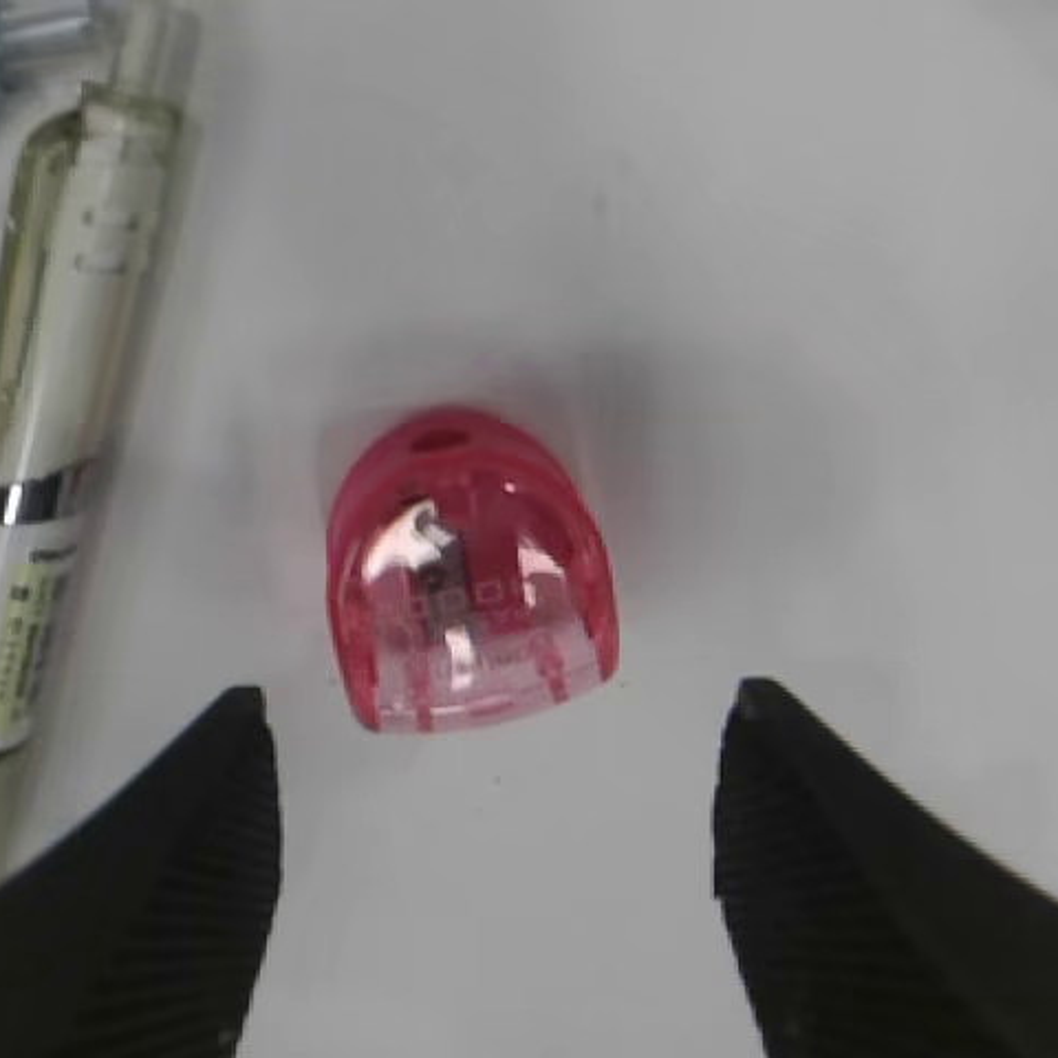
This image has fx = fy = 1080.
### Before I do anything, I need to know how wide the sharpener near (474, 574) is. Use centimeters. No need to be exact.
3

